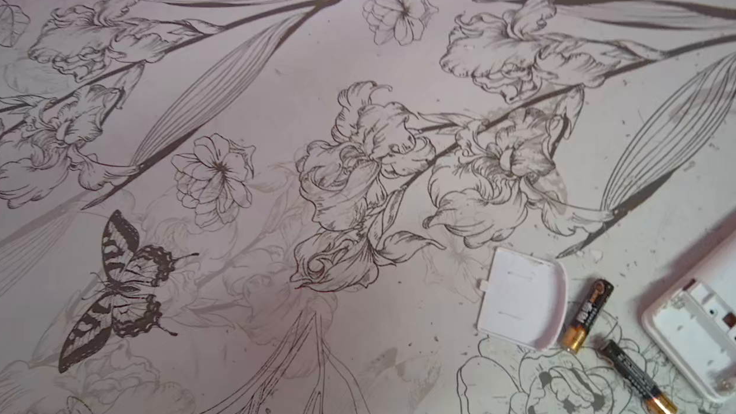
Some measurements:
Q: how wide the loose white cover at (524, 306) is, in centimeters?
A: around 4.8 centimeters
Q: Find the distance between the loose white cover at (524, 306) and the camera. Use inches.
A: around 8.9 inches
